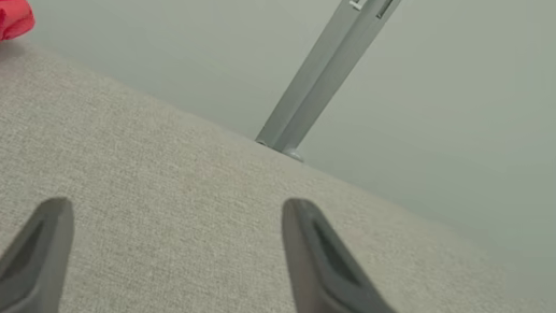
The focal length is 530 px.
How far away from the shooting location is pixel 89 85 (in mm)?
403

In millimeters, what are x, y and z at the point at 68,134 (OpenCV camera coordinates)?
(-131, -14, 318)

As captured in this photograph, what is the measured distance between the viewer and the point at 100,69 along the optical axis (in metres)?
0.721

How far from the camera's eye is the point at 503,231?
96.2 centimetres

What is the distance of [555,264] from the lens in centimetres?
100.7

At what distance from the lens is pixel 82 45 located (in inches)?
27.76

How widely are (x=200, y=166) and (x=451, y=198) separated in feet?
2.080

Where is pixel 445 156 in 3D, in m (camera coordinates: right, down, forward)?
(0.249, 0.002, 0.875)

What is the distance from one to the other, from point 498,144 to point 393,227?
1.541 feet

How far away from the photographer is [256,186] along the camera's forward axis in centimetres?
39.8

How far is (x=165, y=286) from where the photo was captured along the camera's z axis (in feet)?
0.847

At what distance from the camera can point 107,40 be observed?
70.6cm

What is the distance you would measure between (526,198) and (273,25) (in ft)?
1.656

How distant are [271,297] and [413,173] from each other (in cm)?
62.8

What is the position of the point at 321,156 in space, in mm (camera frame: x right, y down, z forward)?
(64, 1, 855)

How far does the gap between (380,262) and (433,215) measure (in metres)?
0.563

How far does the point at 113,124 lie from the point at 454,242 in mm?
341

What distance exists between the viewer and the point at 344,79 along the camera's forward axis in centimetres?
79.1
